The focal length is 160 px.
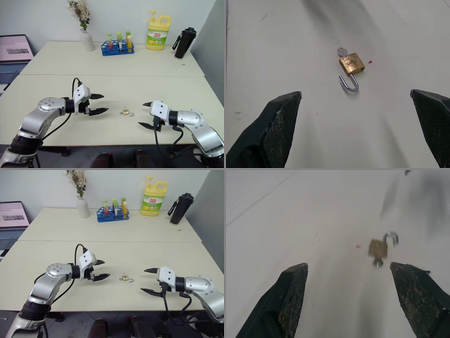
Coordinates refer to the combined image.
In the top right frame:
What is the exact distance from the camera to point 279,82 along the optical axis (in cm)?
18.2

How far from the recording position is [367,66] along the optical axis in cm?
21.3

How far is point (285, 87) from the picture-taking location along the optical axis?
0.180 m

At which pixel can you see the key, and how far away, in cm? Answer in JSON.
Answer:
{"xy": [341, 51], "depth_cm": 21.3}

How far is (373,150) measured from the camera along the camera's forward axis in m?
0.162

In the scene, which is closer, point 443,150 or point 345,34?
point 443,150

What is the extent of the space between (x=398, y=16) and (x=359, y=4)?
0.069 m

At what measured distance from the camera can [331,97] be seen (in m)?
0.183

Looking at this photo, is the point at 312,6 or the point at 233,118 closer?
the point at 233,118

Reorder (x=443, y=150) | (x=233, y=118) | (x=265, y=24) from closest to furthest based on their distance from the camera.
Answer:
(x=443, y=150) → (x=233, y=118) → (x=265, y=24)

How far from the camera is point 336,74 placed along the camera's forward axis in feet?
0.653

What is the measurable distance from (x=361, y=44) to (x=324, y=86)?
3.43 inches

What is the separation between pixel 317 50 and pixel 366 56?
6.7 cm

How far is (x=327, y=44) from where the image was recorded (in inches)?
8.69

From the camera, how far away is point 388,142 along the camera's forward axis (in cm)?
16.9

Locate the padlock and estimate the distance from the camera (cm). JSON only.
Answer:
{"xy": [352, 63], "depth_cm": 19.6}

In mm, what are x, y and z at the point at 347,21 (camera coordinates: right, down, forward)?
(15, -97, 247)

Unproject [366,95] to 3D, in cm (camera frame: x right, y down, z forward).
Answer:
(3.4, 1.4, 19.2)
